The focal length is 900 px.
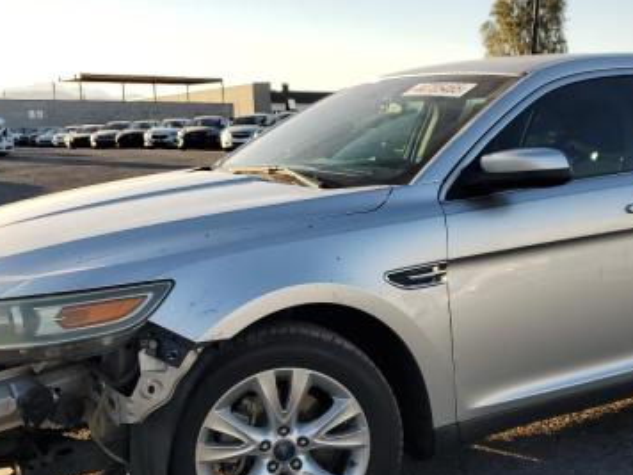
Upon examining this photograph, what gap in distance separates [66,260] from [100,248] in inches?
4.3

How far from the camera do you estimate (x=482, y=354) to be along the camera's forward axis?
3.20 metres

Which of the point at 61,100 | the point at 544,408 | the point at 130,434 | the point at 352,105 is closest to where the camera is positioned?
the point at 130,434

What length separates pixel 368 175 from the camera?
3.45m

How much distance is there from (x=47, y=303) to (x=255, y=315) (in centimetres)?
62

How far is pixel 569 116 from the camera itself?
12.0 feet

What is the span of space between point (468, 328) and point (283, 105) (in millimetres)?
68964

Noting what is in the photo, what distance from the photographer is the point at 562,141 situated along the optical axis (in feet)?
11.9

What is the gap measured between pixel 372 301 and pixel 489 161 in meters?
0.67

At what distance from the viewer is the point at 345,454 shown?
3.07 meters

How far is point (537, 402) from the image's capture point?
335 centimetres

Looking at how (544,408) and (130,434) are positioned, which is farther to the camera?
(544,408)

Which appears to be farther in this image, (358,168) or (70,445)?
(358,168)

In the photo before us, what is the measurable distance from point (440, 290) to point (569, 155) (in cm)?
92

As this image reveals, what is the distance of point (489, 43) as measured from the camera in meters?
42.9

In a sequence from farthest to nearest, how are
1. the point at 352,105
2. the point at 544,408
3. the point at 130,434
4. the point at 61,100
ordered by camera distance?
the point at 61,100 > the point at 352,105 > the point at 544,408 > the point at 130,434

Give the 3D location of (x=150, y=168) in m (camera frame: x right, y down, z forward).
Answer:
(-4.06, -1.69, 22.76)

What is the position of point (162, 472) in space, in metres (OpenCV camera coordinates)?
(-0.47, 0.73, 2.79)

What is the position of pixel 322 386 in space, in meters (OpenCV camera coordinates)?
(0.02, 0.50, 2.98)

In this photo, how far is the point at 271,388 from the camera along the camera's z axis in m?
2.91

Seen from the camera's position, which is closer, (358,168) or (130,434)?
(130,434)

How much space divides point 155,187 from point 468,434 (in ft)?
5.53

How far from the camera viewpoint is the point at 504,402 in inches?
129
